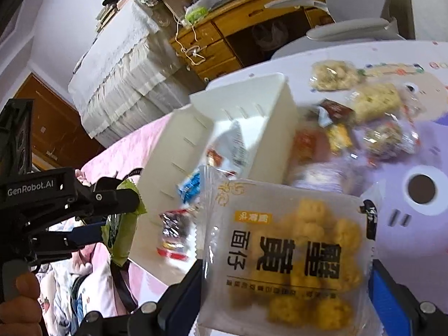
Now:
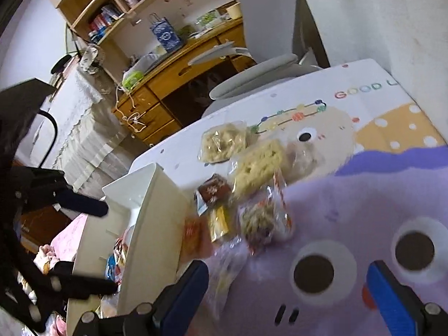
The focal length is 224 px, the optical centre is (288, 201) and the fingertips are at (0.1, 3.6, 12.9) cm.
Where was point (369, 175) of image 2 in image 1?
out of view
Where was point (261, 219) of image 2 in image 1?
[391, 137]
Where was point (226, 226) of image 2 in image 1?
[348, 140]
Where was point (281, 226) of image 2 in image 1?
[409, 145]
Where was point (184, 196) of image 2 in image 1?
[296, 112]
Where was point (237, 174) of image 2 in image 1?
[358, 101]
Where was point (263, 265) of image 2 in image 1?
[380, 175]
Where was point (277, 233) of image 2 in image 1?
[404, 149]
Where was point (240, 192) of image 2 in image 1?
[361, 115]
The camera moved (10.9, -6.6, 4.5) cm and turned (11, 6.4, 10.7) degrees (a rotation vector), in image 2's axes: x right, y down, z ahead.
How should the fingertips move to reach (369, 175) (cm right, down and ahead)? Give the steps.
In image 1: out of view, so can't triangulate
Depth ≈ 23.8 cm
Right of the camera ≈ 9.2 cm
Down from the camera ≈ -2.9 cm
Offset = (right, down, depth) - fingertips = (9.2, -2.9, 23.8) - (0.1, 3.6, 12.9) = (9.1, -6.5, 10.9) cm
Is that point where the fingertips would close? no
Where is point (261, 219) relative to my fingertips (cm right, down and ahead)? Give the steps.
In image 1: (391, 137)
Lens distortion: too large to triangulate
Depth ≈ 22.5 cm
Right of the camera = (x - centre x) * depth / focal length = (261 - 288) * 22.5 / 224 = -2.7 cm
Down from the camera = (y - centre y) * depth / focal length = (219 - 201) * 22.5 / 224 = 1.8 cm
Offset = (right, down, depth) - fingertips = (-2.7, 1.8, 22.5) - (0.1, 3.6, 12.9) = (-2.8, -1.8, 9.6) cm
Is that point where the fingertips would close? no
